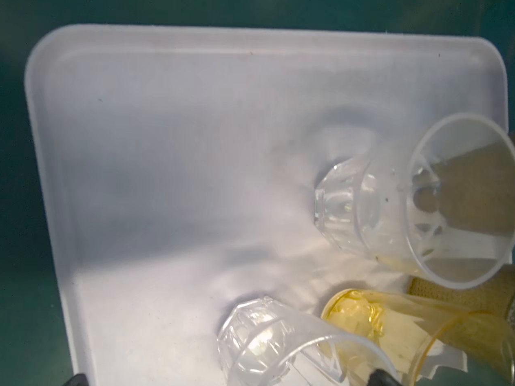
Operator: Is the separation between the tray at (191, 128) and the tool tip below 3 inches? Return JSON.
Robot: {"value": false}
